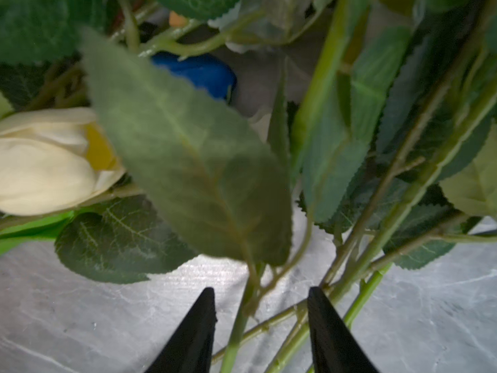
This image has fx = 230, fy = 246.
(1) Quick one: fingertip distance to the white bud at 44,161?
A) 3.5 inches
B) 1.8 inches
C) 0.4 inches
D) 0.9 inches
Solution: A
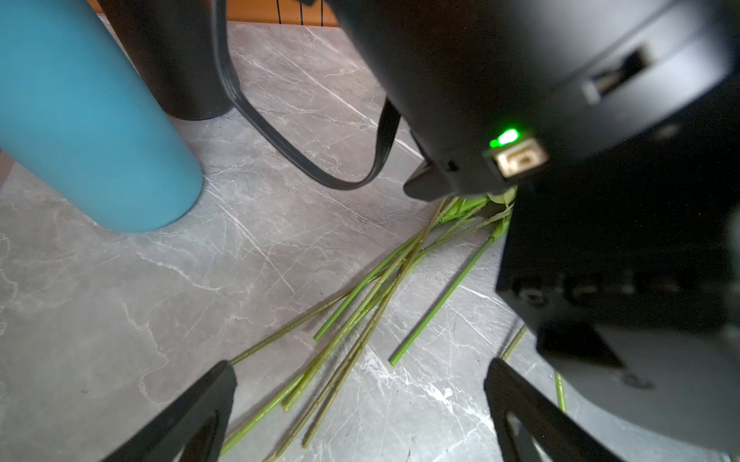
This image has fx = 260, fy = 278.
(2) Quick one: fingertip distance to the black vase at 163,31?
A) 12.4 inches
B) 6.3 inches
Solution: A
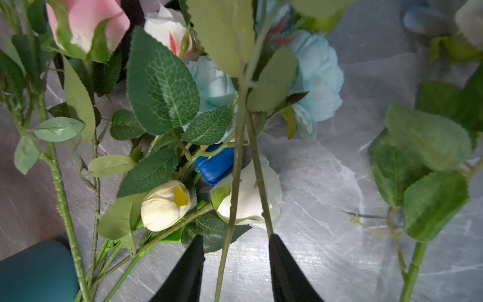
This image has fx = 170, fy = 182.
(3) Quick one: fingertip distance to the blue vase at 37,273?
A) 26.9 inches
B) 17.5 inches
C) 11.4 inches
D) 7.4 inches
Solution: C
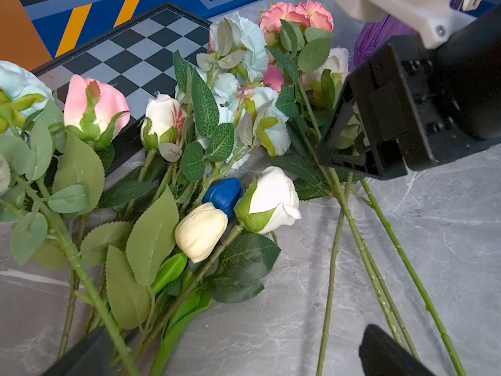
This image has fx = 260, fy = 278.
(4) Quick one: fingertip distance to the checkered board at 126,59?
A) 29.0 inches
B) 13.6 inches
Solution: B
